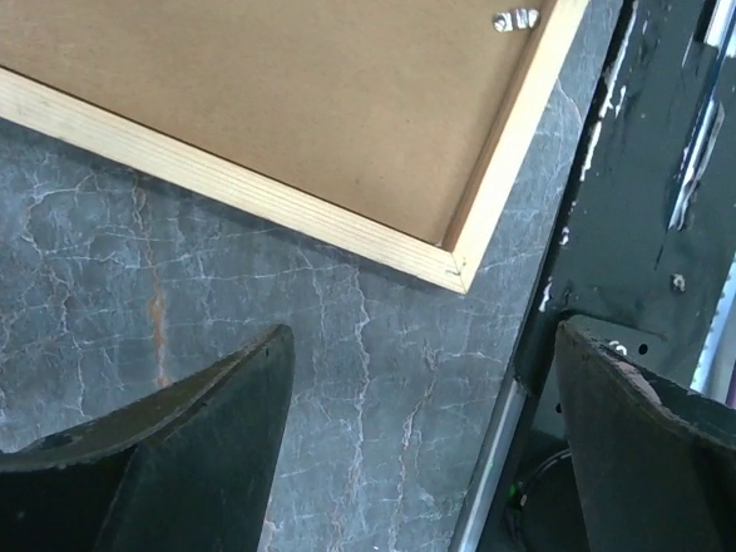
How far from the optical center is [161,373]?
0.233m

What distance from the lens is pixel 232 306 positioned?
9.23 inches

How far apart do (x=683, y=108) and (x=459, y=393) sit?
189 millimetres

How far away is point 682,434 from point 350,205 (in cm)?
17.3

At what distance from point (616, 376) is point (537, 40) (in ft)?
0.584

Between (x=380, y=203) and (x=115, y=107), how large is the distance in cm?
10.3

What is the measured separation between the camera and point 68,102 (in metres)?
0.192

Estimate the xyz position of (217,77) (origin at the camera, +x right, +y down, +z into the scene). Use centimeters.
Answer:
(-5.6, -7.5, 21.1)

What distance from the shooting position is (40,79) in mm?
196

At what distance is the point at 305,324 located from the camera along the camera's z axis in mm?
243

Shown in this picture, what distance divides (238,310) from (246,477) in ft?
0.424

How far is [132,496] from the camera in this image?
71 millimetres

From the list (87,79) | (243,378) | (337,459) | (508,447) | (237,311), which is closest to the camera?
(243,378)

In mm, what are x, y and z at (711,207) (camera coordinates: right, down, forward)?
(189, -38, 278)

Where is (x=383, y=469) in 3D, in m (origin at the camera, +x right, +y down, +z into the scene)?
(0.008, 0.094, 0.265)

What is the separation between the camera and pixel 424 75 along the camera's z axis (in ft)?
0.743

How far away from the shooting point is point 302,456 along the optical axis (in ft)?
0.835

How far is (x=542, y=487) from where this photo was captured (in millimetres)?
258

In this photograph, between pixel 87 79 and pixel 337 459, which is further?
pixel 337 459

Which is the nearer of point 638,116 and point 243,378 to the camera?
point 243,378

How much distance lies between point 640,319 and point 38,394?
0.919 ft

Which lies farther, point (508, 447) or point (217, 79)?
point (508, 447)

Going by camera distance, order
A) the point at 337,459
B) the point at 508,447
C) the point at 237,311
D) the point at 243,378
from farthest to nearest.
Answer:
1. the point at 508,447
2. the point at 337,459
3. the point at 237,311
4. the point at 243,378
